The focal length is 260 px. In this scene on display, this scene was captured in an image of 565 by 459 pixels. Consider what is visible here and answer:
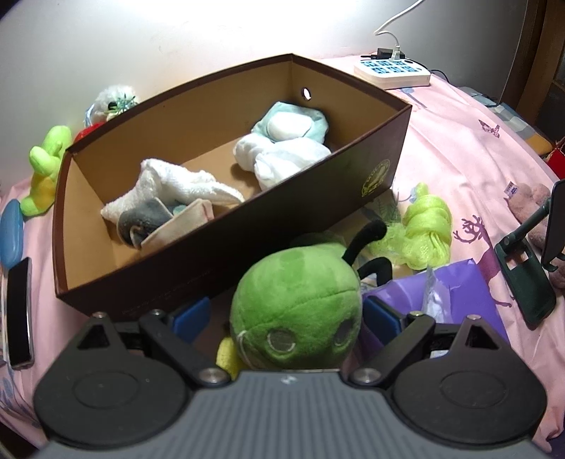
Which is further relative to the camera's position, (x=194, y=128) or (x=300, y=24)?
(x=300, y=24)

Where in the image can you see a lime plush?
(44, 169)

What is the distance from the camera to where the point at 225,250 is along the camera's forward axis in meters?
0.17

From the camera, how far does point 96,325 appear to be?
77 mm

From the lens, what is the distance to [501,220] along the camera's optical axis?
0.27 meters

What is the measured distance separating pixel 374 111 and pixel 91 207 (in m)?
0.35

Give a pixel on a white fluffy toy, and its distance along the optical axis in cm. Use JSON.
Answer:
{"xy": [113, 99], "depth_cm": 36.4}

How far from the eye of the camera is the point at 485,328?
73 millimetres

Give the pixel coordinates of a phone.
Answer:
[19, 314]

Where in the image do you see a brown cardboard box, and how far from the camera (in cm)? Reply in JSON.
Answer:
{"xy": [317, 212], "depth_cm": 22.0}

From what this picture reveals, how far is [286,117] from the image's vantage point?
0.35 m

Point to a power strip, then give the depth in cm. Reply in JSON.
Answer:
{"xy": [392, 70], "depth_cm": 45.0}

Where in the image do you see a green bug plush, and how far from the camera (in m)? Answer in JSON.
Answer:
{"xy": [296, 310], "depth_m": 0.112}

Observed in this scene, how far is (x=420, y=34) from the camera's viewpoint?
582 mm

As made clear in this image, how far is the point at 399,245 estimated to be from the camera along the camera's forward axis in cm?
20.7

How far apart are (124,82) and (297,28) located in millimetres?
405

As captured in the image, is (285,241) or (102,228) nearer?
(285,241)

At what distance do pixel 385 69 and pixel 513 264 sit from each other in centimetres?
45.2

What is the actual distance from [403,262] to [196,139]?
0.985 ft

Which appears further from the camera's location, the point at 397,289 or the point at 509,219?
the point at 509,219

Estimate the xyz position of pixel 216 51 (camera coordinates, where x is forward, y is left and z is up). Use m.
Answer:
(0.450, 0.161, 0.396)

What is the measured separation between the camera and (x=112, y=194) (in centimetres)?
29.8

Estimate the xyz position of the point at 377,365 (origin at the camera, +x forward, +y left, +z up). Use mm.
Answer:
(63, -23, -36)
